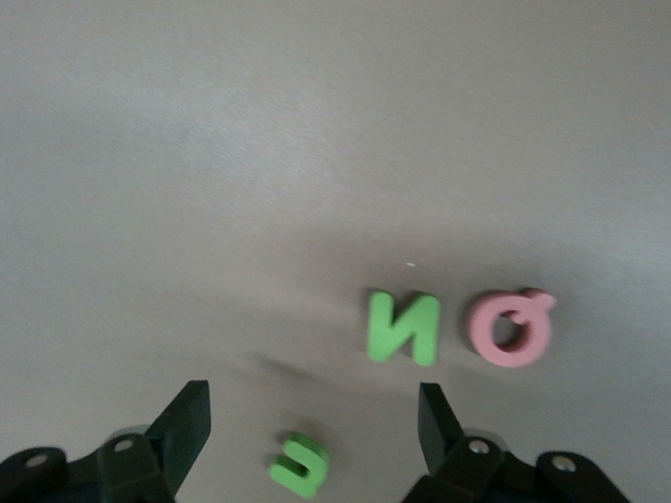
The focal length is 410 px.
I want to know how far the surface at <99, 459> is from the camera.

Around 10.2 centimeters

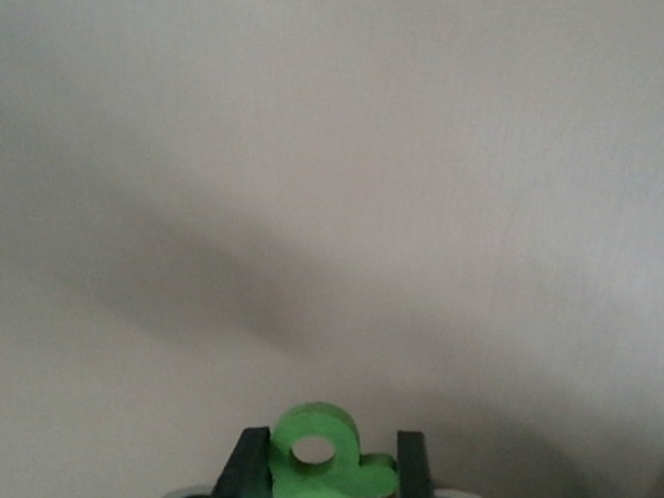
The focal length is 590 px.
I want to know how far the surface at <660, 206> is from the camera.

Around 21.9 centimeters

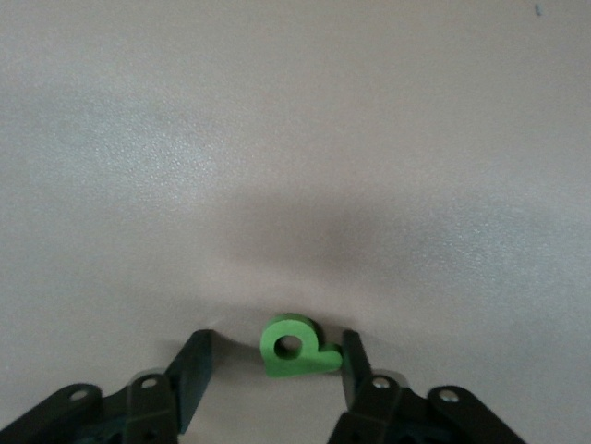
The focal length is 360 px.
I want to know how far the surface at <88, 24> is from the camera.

Around 14.3 centimeters

